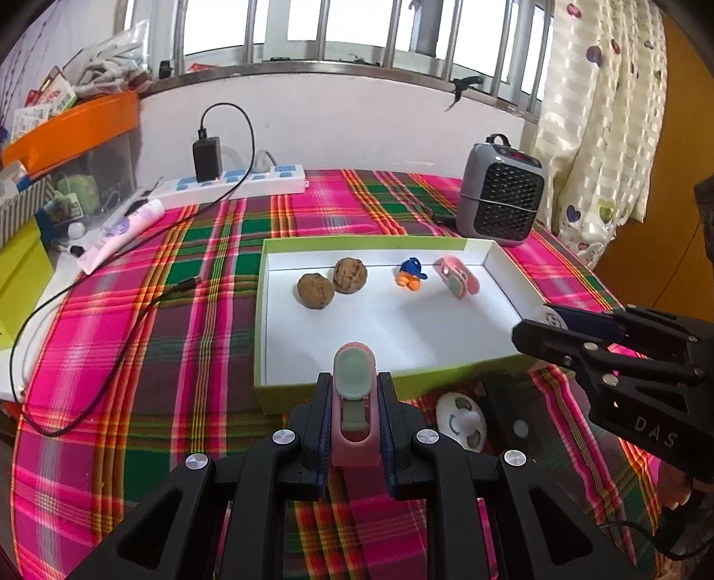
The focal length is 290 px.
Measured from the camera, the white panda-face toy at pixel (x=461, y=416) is 15 centimetres away.
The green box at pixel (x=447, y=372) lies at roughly 16 centimetres from the camera.
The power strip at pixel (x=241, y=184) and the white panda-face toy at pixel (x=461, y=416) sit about 40 centimetres from each other.
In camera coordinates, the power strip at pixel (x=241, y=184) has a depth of 38 centimetres.
